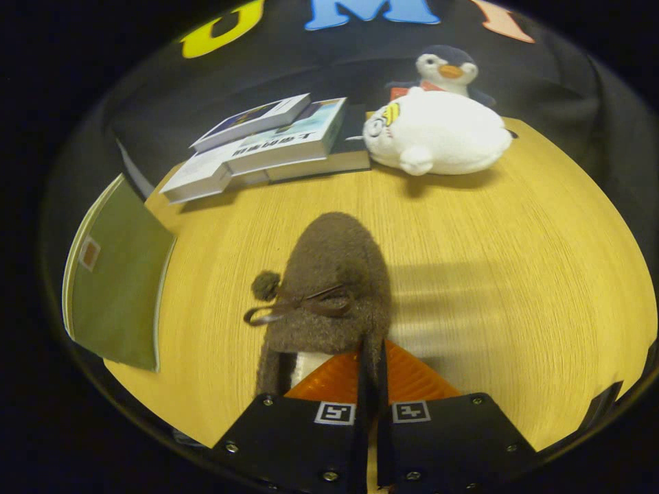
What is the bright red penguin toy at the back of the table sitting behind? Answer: The penguin isn't bright red; it is dark with a pale face, and it sits behind a white plush toy.
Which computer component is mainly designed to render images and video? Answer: The graphics card (GPU)
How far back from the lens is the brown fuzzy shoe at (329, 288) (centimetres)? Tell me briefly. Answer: Roughly 14.5 cm.
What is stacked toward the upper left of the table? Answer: A stack of books is there.
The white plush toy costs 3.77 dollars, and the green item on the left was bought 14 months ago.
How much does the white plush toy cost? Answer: 3.77 dollars
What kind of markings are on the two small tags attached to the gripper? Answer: They have black-and-white square marker patterns.
